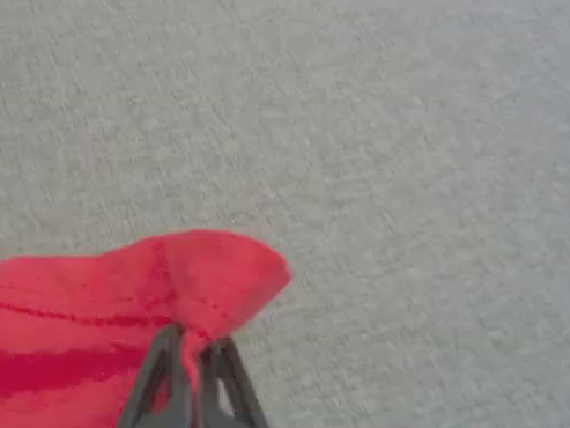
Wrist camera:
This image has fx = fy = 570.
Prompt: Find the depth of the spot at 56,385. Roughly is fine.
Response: Approx. 13 centimetres

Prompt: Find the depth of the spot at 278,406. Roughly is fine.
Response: Approx. 14 centimetres

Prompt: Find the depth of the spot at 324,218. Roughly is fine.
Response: Approx. 18 centimetres

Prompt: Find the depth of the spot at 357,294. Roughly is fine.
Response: Approx. 16 centimetres

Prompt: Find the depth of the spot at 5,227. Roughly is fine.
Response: Approx. 15 centimetres

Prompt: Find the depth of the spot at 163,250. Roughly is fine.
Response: Approx. 15 centimetres

